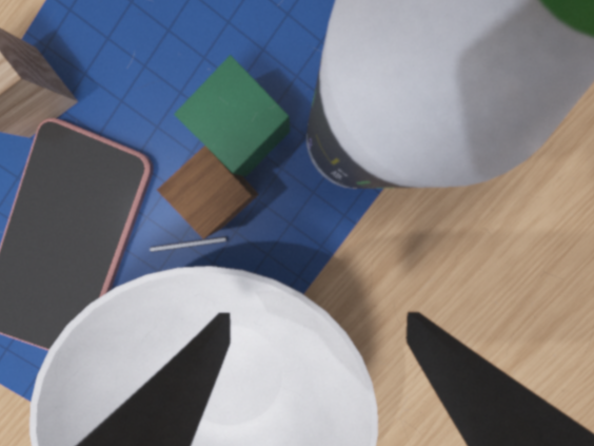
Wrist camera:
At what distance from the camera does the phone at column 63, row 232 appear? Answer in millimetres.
186 millimeters
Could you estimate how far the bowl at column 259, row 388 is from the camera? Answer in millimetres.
204 millimeters
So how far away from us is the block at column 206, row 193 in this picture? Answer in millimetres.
157 millimeters
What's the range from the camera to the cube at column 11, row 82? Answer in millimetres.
148 millimeters
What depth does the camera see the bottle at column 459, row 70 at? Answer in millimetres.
49 millimeters
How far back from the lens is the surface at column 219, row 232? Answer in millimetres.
195 millimeters
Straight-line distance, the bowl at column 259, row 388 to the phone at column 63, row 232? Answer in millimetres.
163 millimeters
